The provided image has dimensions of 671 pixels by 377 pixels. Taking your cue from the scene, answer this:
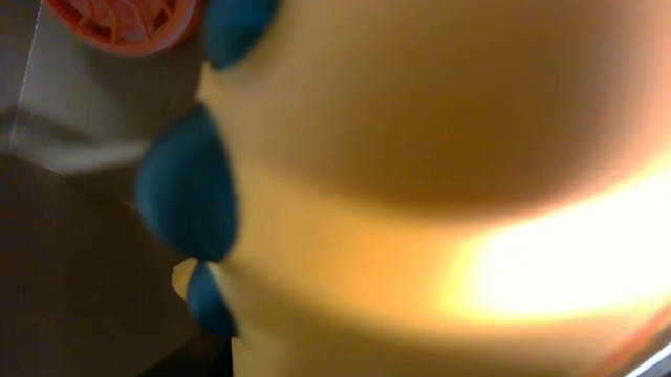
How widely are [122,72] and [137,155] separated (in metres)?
0.035

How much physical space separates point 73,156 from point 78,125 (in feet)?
0.051

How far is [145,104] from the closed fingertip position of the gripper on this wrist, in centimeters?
11.6

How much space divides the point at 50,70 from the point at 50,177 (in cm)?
4.9

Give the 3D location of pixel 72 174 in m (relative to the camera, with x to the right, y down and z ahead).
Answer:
(-0.122, -0.007, 0.155)

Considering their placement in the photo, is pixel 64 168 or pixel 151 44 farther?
pixel 64 168

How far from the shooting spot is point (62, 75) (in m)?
0.138

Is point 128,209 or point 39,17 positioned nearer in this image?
point 39,17

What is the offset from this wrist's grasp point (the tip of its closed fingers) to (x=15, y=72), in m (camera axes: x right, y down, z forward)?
(-0.131, -0.081, 0.042)

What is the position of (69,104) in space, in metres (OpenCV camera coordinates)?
(-0.114, -0.036, 0.143)

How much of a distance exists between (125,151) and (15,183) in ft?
0.188

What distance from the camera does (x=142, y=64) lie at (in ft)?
0.446

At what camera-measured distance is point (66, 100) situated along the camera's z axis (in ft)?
0.467

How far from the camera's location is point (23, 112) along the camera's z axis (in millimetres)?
144

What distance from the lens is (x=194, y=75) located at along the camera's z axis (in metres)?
0.135

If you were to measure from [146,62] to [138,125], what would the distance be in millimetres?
27

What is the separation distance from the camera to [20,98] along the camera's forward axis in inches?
5.58

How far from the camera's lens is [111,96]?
14.2cm

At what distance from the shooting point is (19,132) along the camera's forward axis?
0.148 meters

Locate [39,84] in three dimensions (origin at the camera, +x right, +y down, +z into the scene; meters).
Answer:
(-0.124, -0.043, 0.140)

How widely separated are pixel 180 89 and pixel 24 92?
0.067m

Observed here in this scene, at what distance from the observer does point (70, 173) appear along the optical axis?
0.507ft
